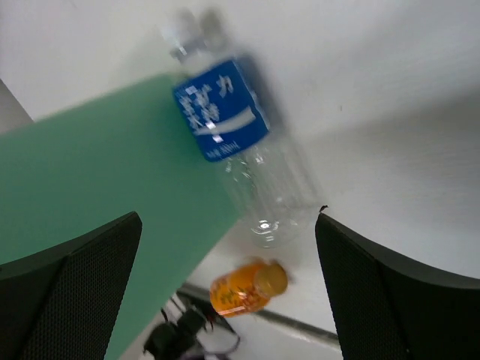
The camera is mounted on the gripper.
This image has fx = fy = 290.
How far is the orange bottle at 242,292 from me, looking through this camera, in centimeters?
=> 39.7 cm, roughly.
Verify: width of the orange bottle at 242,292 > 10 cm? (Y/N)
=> N
